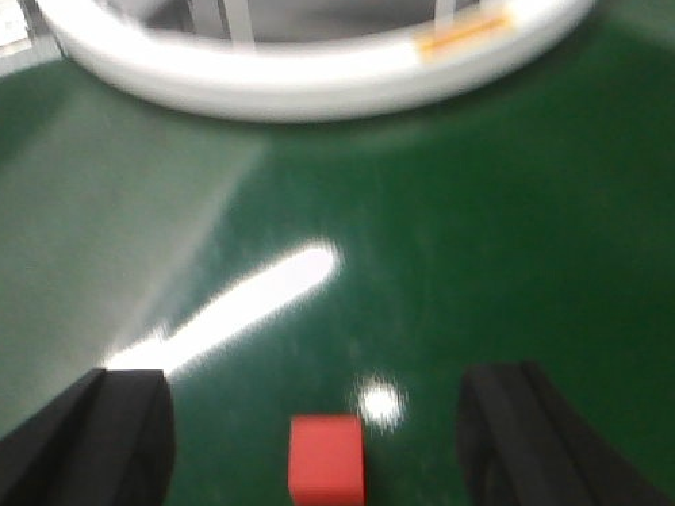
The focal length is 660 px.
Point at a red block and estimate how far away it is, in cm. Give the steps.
Position in the image: (326, 451)
Edge pixels: (290, 462), (363, 462)
Size in the image = 363 − 290 = 73 px
Physical size ≈ 3.6 cm
Depth = focal length × physical size ÷ size in the image = 660 × 3.6 ÷ 73 = 32.5 cm
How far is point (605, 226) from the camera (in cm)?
43.8
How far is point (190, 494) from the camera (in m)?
0.356
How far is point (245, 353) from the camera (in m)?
0.403
